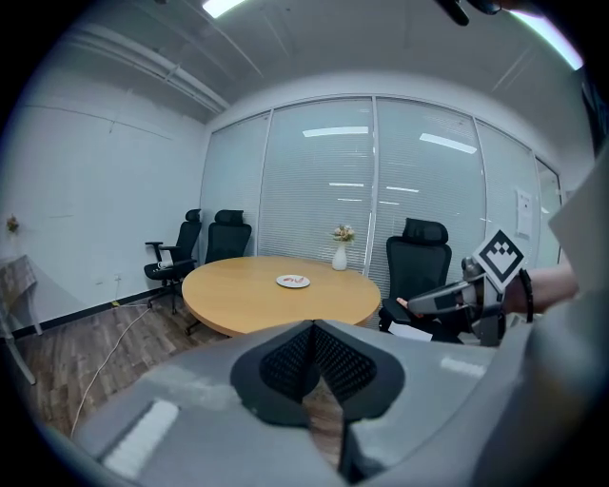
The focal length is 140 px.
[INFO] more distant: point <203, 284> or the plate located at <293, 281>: plate located at <293, 281>
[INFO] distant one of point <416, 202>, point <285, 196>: point <285, 196>
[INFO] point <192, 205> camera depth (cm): 167.5
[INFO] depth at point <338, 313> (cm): 41.7
